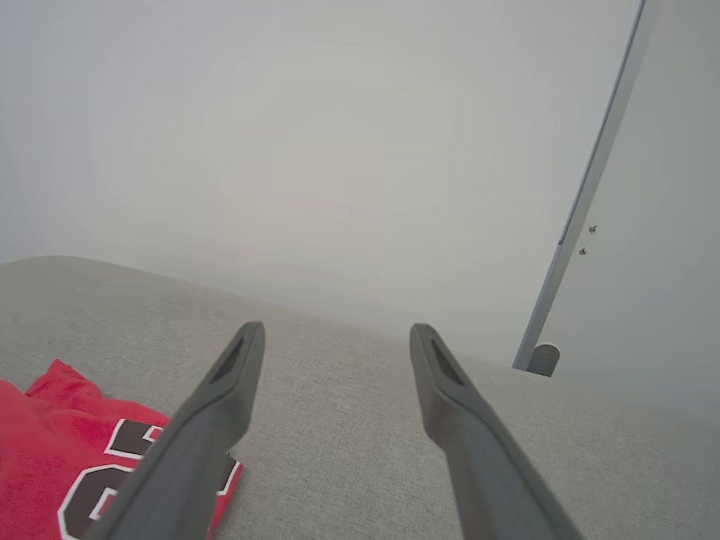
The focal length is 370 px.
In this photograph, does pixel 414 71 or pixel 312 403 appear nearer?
pixel 312 403

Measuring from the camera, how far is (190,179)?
66.0cm

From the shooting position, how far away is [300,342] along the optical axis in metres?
0.416

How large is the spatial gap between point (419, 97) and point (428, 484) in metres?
0.475

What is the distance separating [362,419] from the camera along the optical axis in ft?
1.063

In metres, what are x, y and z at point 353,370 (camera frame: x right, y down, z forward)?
(-0.007, 0.104, 0.382)

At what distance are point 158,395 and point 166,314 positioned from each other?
0.479 feet

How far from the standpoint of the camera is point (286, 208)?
2.114 feet

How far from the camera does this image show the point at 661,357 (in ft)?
2.237

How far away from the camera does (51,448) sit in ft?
0.678

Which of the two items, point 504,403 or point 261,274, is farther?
point 261,274

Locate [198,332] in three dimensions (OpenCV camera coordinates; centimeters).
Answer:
(-18.6, 7.2, 41.2)

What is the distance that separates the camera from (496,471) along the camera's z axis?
0.069 metres

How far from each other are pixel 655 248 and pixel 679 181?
0.110 metres

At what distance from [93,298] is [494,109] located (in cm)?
59.7

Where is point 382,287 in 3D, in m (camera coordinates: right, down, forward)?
(0.039, 0.033, 0.669)

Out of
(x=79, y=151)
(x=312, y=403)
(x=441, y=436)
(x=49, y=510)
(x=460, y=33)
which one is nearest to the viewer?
(x=441, y=436)

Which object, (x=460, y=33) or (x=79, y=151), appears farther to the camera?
(x=79, y=151)

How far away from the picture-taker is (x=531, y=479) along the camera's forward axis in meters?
0.065

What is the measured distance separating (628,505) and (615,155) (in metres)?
0.464

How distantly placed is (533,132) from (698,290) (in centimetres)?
39.6

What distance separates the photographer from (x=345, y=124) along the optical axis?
0.569 meters

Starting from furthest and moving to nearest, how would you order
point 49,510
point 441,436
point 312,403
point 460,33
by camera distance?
point 460,33, point 312,403, point 49,510, point 441,436
